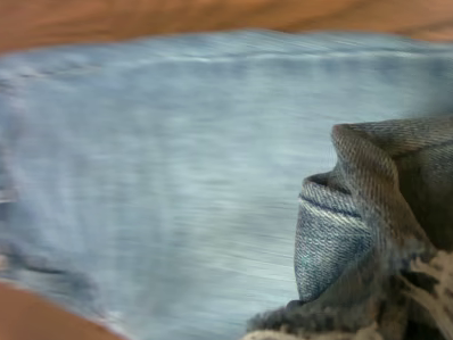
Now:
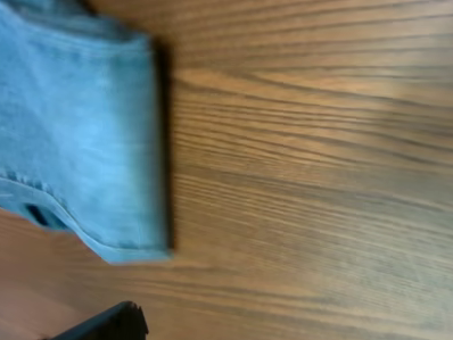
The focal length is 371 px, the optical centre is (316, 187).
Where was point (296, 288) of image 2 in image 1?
out of view
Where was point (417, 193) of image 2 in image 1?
out of view
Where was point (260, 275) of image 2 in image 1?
out of view
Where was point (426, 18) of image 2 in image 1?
out of view
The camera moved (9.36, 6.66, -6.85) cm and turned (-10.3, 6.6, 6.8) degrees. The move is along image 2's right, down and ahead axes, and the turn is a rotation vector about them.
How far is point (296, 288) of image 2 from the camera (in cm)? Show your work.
Same point in image 1: out of view, so can't triangulate
Depth by eye ≈ 29.4 cm
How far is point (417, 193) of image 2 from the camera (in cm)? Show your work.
Same point in image 1: out of view, so can't triangulate
Depth by eye ≈ 22.8 cm
